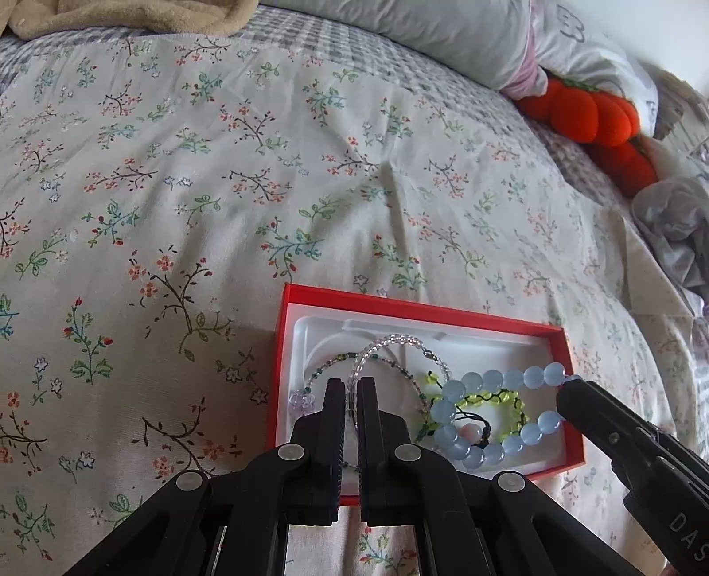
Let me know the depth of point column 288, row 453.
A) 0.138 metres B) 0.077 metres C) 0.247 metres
B
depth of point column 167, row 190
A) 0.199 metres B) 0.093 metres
A
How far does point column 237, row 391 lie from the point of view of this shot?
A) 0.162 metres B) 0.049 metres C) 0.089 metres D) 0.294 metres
A
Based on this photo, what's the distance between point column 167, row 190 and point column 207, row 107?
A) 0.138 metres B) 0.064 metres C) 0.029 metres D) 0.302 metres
A
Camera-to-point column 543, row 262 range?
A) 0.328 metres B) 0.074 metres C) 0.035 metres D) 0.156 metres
A
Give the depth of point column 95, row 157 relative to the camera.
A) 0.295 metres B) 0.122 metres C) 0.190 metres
C
